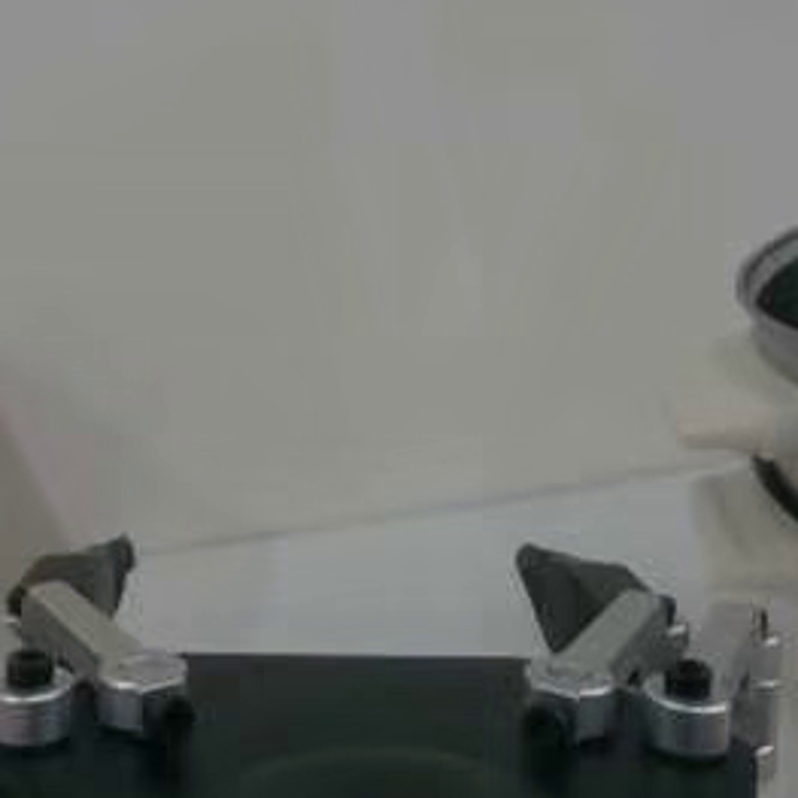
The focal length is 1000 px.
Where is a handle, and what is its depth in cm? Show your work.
Position in the image: (735, 408)
Edges: (708, 448), (783, 377)
Size in the image = √((783 - 708)² + (448 - 377)²) = 103 px
Physical size ≈ 3.7 cm
Distance from the camera = focal length × physical size / size in the image = 1000 × 3.7 / 103 = 35.9 cm
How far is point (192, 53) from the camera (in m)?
0.68
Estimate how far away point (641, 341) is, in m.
0.71
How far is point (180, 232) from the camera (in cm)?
71.4
